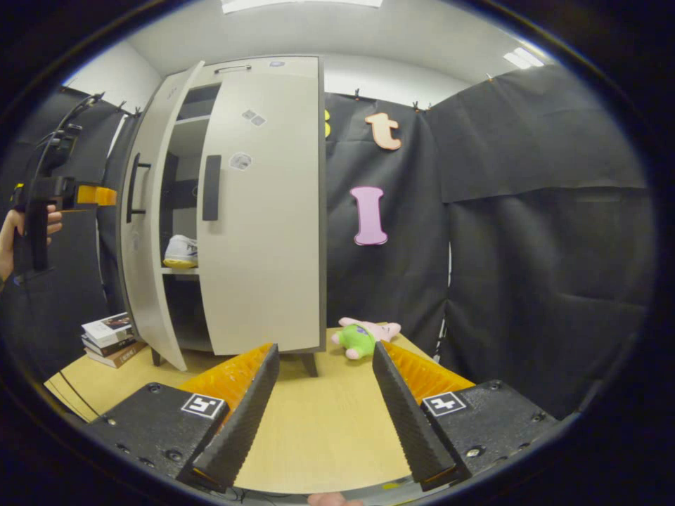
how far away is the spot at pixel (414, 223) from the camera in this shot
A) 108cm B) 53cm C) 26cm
A
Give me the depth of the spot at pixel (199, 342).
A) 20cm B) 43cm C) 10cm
B
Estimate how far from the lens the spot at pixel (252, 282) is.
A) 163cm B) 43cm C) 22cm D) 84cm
B
